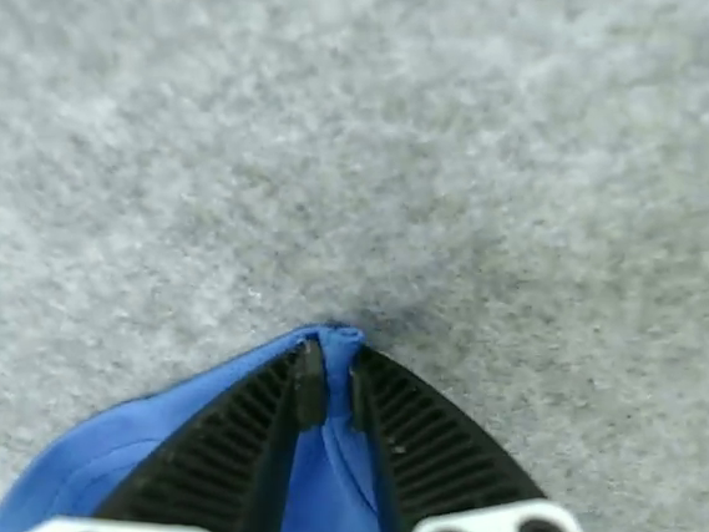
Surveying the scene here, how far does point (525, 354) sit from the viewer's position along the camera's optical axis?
116 mm

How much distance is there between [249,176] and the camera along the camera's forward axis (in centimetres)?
10.0

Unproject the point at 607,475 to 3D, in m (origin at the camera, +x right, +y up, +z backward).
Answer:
(0.060, -0.050, -0.135)

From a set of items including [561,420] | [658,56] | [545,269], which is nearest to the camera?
[658,56]

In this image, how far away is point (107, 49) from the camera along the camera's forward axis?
9.0 centimetres

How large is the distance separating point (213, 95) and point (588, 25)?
5.8 cm

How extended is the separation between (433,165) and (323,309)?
38mm

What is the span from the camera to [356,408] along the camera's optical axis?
0.114m

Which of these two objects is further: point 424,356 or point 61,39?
point 424,356

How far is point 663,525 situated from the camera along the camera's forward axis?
0.468ft

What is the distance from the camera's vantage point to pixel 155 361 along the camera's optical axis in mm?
128

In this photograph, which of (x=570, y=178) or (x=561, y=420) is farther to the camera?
(x=561, y=420)

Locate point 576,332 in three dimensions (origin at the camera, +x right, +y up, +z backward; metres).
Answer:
(0.044, -0.013, -0.112)

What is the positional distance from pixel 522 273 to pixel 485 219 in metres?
0.014

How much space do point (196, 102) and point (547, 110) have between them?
5.6 centimetres

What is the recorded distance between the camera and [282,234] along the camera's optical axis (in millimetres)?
106

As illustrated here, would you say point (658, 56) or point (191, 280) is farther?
point (191, 280)

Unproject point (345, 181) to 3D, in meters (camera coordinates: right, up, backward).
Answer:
(-0.002, 0.015, -0.098)

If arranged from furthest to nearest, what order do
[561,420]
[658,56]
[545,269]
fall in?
[561,420], [545,269], [658,56]

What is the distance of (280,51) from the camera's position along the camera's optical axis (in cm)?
8.7

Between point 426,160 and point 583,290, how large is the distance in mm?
40

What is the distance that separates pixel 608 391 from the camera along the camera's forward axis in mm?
120

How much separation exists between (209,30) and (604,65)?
0.059 m
